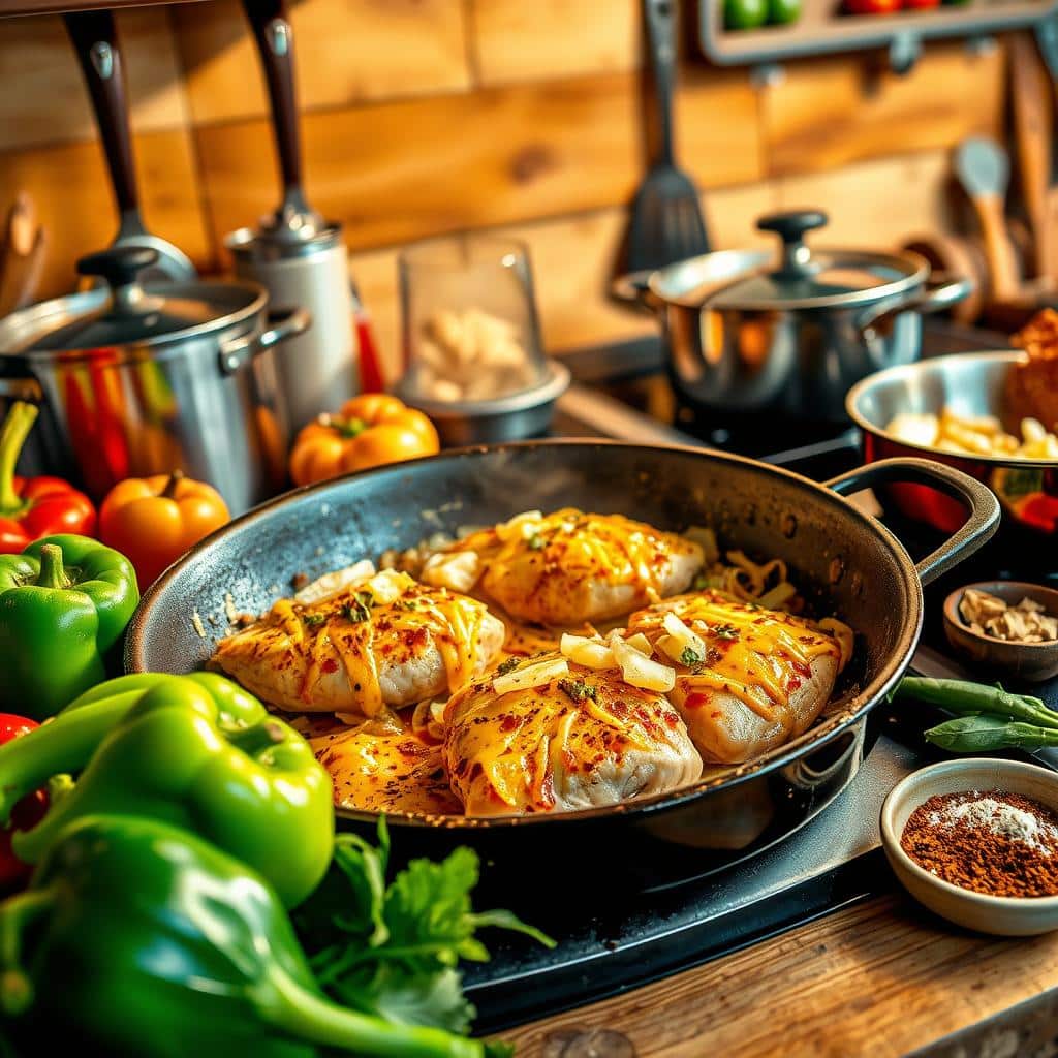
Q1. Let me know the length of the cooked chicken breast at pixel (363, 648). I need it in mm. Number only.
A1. 122

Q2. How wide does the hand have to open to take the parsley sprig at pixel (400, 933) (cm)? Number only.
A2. 8.0

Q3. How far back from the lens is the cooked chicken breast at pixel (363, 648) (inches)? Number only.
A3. 28.2

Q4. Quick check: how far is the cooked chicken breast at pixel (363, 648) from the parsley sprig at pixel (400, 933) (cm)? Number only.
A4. 18.3

